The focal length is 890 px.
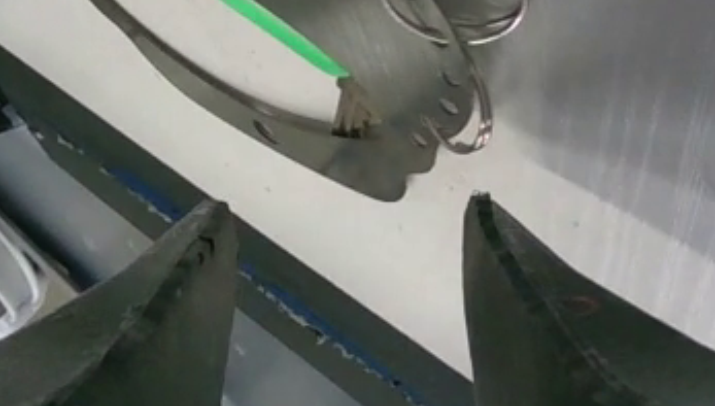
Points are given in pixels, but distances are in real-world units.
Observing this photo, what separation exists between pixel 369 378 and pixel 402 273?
0.405 ft

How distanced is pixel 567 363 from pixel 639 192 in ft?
0.24

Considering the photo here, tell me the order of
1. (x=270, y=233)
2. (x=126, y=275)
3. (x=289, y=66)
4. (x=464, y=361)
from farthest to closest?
(x=270, y=233) → (x=464, y=361) → (x=289, y=66) → (x=126, y=275)

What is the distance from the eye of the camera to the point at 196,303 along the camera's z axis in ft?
0.36

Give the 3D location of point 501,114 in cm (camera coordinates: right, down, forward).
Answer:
(2.6, -1.6, 15.7)

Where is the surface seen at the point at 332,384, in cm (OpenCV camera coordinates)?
(-1.2, 8.3, 42.4)

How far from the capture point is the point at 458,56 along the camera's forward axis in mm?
139

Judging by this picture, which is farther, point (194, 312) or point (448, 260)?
point (448, 260)

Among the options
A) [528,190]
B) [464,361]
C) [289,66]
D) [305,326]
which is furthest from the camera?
[305,326]

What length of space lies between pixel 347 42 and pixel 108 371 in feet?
0.31

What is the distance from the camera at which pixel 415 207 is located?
0.21m

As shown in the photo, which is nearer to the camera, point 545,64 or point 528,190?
point 545,64

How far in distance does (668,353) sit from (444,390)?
229mm

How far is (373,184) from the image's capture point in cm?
20.6

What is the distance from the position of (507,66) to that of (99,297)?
0.08 meters

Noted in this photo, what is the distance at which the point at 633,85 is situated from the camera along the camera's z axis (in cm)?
12.7

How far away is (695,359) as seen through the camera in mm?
83

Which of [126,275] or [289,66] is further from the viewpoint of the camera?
[289,66]

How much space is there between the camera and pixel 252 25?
7.73 inches

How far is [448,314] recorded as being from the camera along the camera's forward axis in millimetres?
249

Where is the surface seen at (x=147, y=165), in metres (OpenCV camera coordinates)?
(-0.087, -0.016, 0.369)

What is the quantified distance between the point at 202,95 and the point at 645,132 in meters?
0.15

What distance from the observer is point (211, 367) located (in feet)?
0.40
